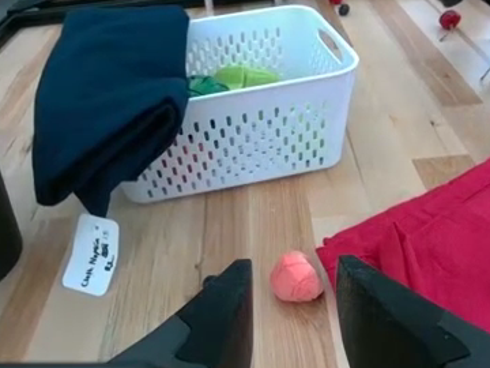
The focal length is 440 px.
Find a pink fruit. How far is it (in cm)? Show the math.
Pixel: (296, 278)
Opposite edges: (282, 255), (305, 301)
Apparent size = sqrt((305 - 282)**2 + (301 - 255)**2) = 51 px
Real size ~ 3.0 cm
Distance = focal length * real size / apparent size = 440 * 3.0 / 51 = 25.9 cm
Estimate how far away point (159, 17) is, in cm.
38.7
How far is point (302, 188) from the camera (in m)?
0.343
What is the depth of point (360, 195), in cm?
33.1
